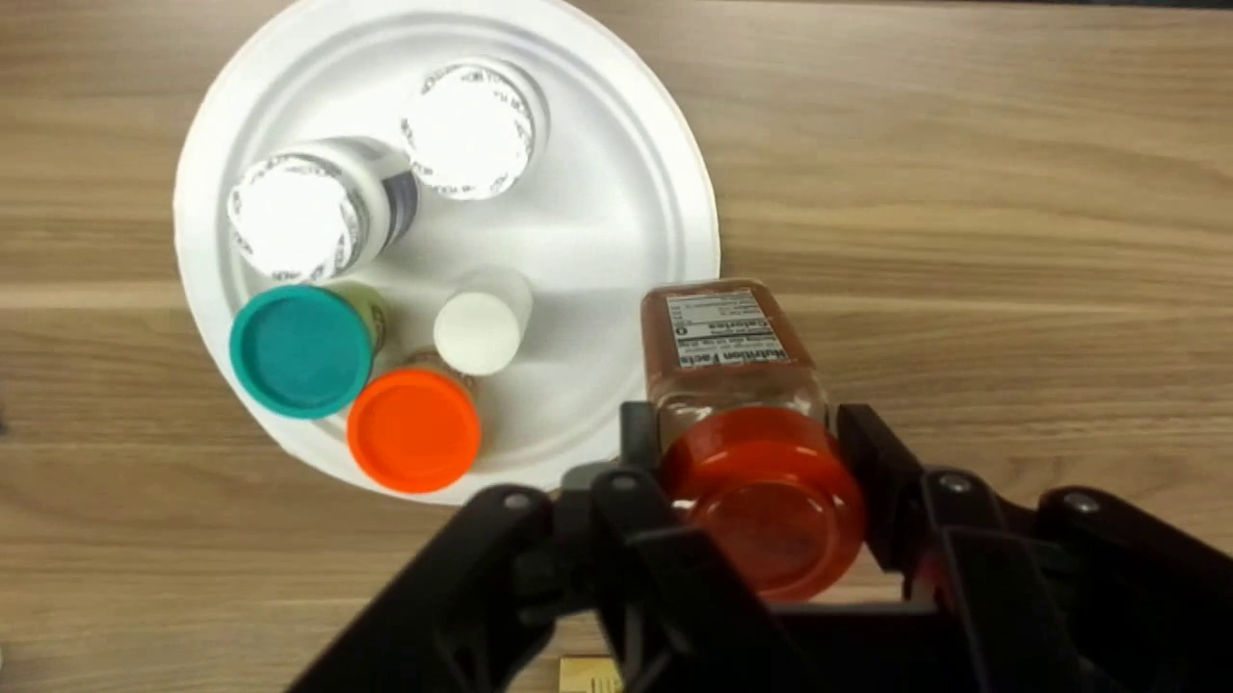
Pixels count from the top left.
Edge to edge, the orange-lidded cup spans 2.0 in.
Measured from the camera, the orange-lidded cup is 10.9 in away.
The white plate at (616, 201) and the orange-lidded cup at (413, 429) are 5.0 in apart.
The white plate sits 11.9 in from the camera.
